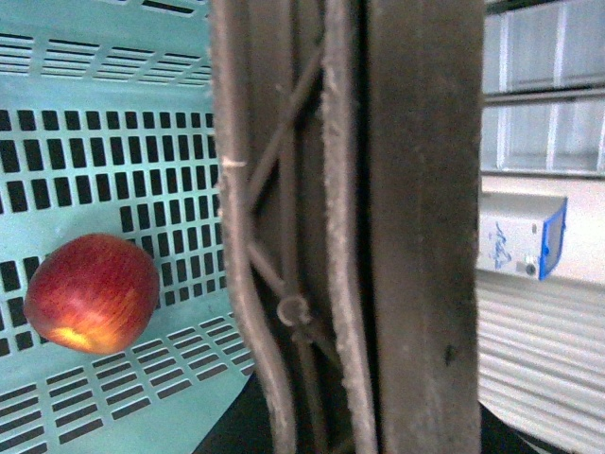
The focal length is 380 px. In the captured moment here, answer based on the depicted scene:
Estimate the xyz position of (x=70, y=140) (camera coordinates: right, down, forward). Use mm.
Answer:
(-154, -61, 248)

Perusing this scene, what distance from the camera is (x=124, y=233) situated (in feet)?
0.924

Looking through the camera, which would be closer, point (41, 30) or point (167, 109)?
point (41, 30)

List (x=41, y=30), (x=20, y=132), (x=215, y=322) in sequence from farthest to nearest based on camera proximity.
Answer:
(x=215, y=322) → (x=20, y=132) → (x=41, y=30)

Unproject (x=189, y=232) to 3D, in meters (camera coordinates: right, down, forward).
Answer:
(-0.094, 0.000, 0.314)

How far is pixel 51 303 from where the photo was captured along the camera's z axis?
0.681 feet

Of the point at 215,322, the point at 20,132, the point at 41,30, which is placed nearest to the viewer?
the point at 41,30

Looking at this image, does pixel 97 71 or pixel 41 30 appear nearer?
pixel 41 30

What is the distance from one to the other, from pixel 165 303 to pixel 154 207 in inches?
3.08

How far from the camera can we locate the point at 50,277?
0.698 feet

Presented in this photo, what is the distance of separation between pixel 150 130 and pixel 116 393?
18.6 centimetres

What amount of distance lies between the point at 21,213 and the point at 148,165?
0.286 ft

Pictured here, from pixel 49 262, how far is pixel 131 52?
129 mm

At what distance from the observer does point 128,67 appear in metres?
0.231

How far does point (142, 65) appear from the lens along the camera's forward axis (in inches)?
9.06

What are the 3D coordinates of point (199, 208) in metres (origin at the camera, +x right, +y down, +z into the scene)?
(-0.086, -0.020, 0.317)

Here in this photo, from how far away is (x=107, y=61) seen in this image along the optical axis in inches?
8.45

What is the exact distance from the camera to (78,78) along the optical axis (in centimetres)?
23.9

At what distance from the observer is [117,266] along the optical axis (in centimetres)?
23.0

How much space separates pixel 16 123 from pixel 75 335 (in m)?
0.134

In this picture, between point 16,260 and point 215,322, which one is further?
point 215,322

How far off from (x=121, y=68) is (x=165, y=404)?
21.5 cm

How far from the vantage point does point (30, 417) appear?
22.9 centimetres
